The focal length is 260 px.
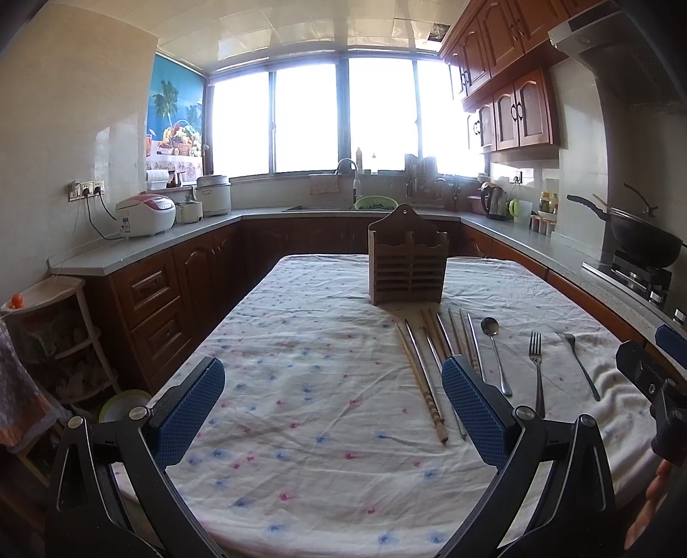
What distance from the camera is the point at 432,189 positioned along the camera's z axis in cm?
178.5

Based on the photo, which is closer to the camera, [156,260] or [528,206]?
[156,260]

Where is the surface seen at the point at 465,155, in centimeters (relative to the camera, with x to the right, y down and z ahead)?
(117.9, -110.1, 190.9)

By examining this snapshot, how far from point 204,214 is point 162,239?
0.74m

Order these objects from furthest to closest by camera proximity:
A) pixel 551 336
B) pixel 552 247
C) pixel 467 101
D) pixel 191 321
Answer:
pixel 467 101, pixel 191 321, pixel 552 247, pixel 551 336

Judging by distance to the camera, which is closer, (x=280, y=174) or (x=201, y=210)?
(x=201, y=210)

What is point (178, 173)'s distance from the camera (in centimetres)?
171.0

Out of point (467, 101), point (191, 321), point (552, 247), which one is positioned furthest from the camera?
point (467, 101)

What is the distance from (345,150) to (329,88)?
643mm

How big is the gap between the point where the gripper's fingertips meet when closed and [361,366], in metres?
0.21

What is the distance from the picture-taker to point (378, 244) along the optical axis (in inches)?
18.05

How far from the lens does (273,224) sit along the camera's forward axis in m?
1.65

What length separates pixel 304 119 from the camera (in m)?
2.06

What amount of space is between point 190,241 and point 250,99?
1771 millimetres

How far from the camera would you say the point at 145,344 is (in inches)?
33.19

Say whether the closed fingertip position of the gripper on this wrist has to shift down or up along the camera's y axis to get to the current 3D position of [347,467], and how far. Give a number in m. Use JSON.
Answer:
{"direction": "down", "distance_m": 0.126}

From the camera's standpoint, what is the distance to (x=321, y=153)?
2153mm

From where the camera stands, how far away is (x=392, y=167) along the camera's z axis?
208.8cm

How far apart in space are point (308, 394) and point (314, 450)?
0.08 m

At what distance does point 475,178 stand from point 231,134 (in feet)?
7.54

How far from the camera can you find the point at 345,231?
1611 millimetres

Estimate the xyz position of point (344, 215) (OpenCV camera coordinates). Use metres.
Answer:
(0.082, -0.403, 1.577)

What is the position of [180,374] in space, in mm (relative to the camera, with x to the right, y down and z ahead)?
(-199, 123, 298)

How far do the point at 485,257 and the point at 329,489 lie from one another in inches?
49.66

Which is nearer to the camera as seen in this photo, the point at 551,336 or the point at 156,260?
the point at 551,336

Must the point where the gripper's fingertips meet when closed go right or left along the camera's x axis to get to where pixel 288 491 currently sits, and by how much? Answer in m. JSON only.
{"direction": "left", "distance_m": 0.034}

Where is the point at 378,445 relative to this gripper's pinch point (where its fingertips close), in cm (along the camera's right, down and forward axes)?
(4.4, 11.7, 7.9)
